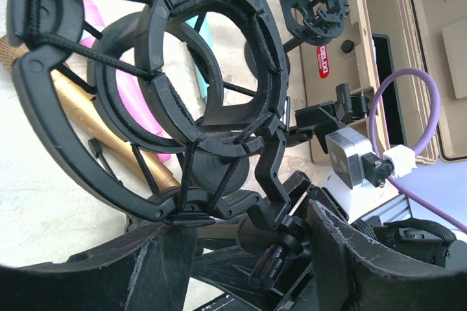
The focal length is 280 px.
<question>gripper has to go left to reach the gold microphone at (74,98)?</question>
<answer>yes</answer>
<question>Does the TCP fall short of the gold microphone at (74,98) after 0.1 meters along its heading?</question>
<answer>yes</answer>
